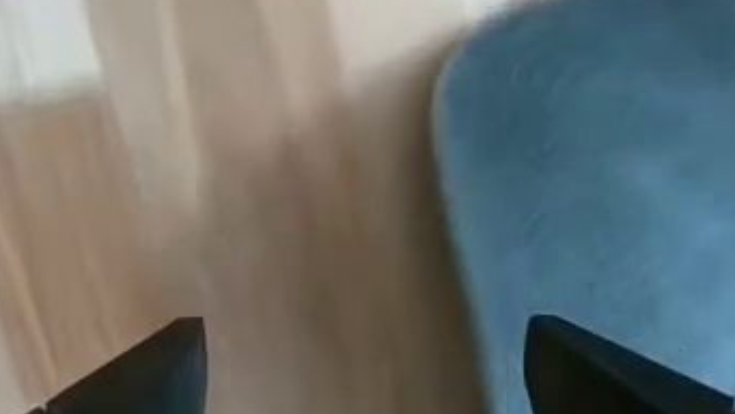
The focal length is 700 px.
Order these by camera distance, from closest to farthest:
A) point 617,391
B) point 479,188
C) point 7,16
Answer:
point 617,391 → point 7,16 → point 479,188

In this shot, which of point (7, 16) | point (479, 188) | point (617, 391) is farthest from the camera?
point (479, 188)

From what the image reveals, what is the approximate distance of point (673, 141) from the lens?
0.522ft

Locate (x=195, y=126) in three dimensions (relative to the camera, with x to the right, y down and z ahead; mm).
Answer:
(-36, -17, 145)

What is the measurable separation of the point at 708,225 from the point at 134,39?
0.426 feet

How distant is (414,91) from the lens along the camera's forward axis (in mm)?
170

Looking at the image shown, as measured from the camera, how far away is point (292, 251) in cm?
15.6

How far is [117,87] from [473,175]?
0.076 metres

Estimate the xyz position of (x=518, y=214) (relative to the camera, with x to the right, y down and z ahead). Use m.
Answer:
(0.032, 0.002, 0.152)

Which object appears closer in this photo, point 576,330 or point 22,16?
point 576,330

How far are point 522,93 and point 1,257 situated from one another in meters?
0.112

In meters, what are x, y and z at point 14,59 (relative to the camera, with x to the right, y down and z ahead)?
(-0.067, -0.028, 0.127)

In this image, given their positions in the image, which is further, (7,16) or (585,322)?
(585,322)

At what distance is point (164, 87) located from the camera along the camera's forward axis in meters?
0.141

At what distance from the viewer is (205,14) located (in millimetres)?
145

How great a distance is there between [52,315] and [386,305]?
7.6 centimetres

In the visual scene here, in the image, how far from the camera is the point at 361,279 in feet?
0.541

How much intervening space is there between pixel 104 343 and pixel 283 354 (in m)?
0.039

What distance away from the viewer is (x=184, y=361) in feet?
0.286

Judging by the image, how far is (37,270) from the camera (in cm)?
13.0

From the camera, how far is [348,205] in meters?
0.163

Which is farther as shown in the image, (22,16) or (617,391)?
(22,16)

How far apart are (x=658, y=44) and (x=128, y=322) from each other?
131 mm
